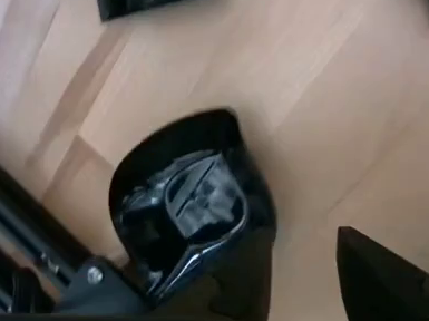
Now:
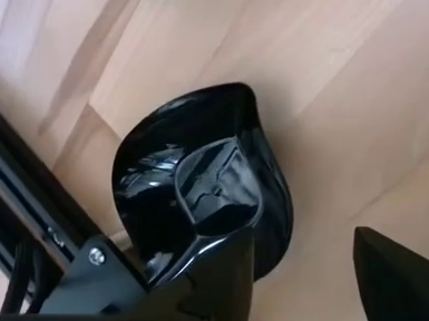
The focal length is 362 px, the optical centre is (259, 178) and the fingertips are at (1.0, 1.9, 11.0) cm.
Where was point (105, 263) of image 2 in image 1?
[103, 281]
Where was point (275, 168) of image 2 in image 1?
[259, 179]
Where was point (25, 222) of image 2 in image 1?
[13, 255]
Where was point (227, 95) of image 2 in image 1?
[213, 118]
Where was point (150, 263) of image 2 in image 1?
[150, 273]
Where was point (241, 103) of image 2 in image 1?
[225, 124]
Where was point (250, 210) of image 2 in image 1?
[236, 218]
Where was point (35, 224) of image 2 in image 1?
[27, 253]
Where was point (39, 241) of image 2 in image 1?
[31, 269]
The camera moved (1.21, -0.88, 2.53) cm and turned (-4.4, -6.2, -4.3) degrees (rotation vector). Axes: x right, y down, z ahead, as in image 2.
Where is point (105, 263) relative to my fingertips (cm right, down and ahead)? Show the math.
In image 1: (103, 281)
Lens distortion: small
Corrected for the turn = (103, 281) rotated by (4.4, 6.2, 4.3) degrees = (144, 238)
Shift in x = 144 − 105 = 39 px
Pixels from centre = 144 − 259 = -115 px
Depth = (focal length × move right − pixels from centre × move ahead) / shift = (362 × 1.21 − (-115) × 2.53) / 39 = (438.02 − (-290.95)) / 39 = 728.97 / 39 = 18.7 cm
Right of the camera = (x − centre x) × depth / focal length = (105 − 259) × 18.7 / 362 = -8.0 cm
Down from the camera = (y − centre y) × depth / focal length = (263 − 178) × 18.7 / 362 = 4.4 cm
From the fingertips = (right, down, depth) − fingertips = (-8.0, 4.4, 18.7) − (1.0, 1.9, 11.0) = (-9.0, 2.5, 7.7) cm
Between the fingers? no
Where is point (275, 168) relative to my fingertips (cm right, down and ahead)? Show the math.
In image 1: (259, 179)
Lens distortion: small
Corrected for the turn = (259, 179) rotated by (4.4, 6.2, 4.3) degrees = (299, 153)
Shift in x = 299 − 275 = 24 px
Pixels from centre = 299 − 259 = 40 px
Depth = (focal length × move right − pixels from centre × move ahead) / shift = (362 × 1.21 − 40 × 2.53) / 24 = (438.02 − 101.2) / 24 = 336.82 / 24 = 14.0 cm
Right of the camera = (x − centre x) × depth / focal length = (275 − 259) × 14.0 / 362 = 0.6 cm
Down from the camera = (y − centre y) × depth / focal length = (168 − 178) × 14.0 / 362 = -0.4 cm
From the fingertips = (right, down, depth) − fingertips = (0.6, -0.4, 14.0) − (1.0, 1.9, 11.0) = (-0.4, -2.3, 3.0) cm
Between the fingers? no
